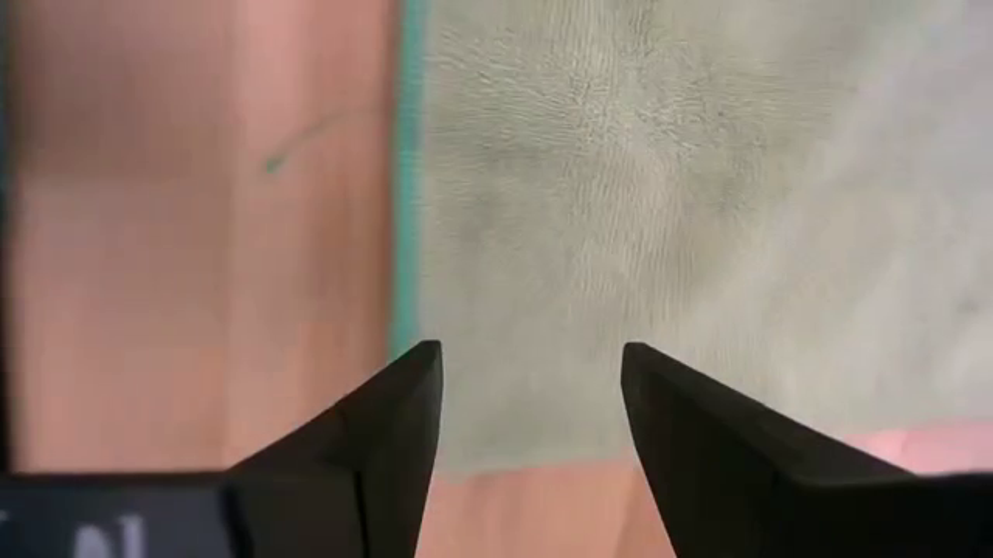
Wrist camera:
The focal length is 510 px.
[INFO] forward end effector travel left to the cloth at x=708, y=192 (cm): 7.0
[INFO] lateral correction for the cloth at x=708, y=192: right
